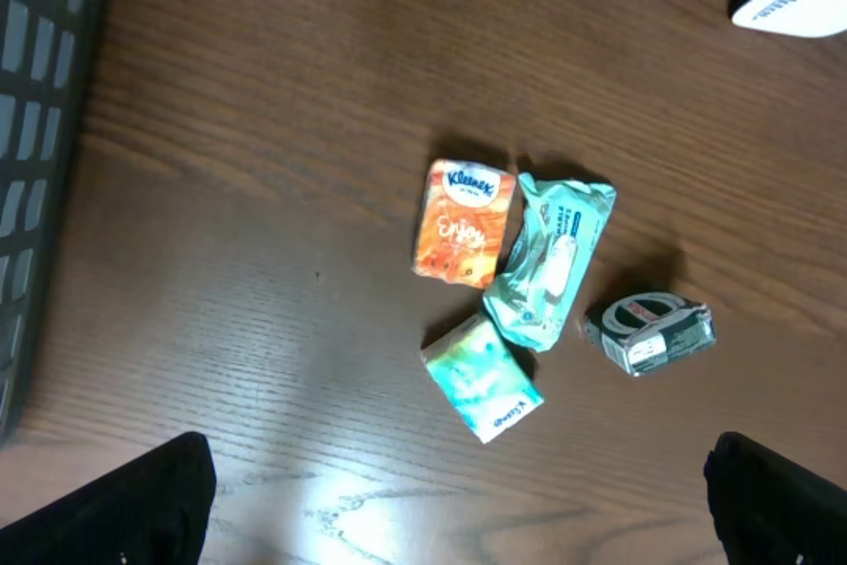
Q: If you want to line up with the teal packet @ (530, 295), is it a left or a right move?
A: Right.
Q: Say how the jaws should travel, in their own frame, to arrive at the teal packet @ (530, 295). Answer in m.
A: Right 0.049 m, down 0.079 m, forward 0.221 m.
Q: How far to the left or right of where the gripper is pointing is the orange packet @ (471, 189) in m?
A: Right 0.010 m.
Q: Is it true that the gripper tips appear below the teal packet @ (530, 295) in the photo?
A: Yes.
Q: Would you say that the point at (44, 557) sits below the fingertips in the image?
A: Yes.
